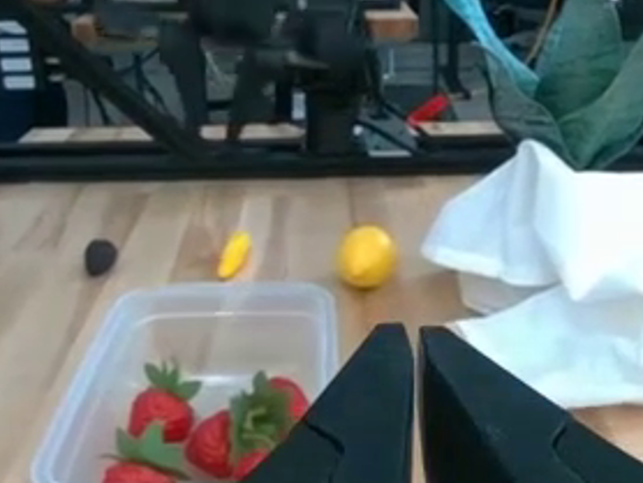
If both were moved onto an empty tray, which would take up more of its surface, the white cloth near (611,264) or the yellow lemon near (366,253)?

The white cloth

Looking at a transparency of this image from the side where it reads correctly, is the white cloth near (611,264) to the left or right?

Right

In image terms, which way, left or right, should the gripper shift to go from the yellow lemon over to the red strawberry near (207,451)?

Left

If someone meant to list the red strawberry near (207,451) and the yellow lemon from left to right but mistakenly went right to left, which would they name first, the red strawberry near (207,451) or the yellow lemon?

The yellow lemon

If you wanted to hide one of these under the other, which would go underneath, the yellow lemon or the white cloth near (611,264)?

The yellow lemon

